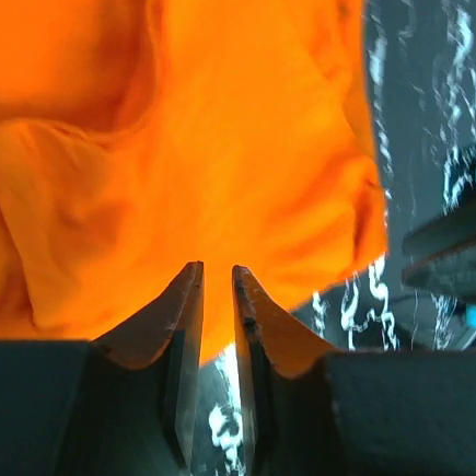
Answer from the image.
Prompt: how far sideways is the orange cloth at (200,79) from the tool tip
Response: left: 0.8 cm

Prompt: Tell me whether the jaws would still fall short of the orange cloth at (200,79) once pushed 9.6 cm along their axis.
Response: no

